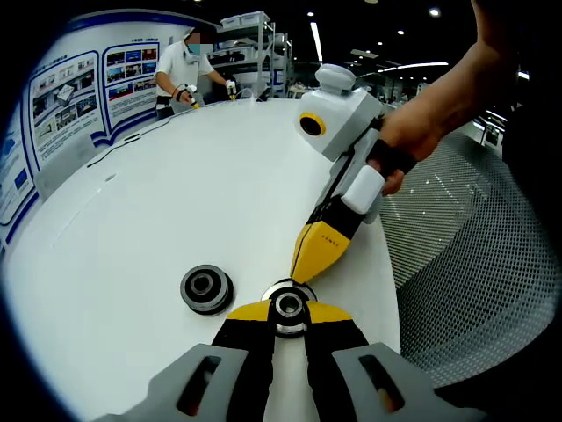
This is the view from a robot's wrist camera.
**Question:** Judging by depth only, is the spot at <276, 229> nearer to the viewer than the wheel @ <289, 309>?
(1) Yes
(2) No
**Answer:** (2)

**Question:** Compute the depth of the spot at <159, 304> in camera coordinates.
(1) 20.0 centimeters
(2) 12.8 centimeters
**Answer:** (2)

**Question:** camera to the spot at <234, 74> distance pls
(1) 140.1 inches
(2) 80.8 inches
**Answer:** (2)

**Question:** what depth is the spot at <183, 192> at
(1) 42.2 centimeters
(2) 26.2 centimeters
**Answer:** (2)

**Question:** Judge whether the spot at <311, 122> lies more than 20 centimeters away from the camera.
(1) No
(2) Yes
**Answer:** (1)

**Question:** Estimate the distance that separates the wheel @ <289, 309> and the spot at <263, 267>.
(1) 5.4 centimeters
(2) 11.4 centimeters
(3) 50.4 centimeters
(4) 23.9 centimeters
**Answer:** (1)

